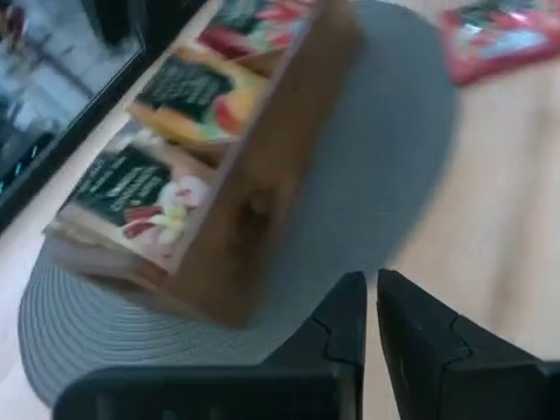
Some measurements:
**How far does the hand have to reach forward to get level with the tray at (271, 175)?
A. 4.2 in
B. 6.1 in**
A

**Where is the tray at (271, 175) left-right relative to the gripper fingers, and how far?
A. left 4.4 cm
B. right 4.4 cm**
A

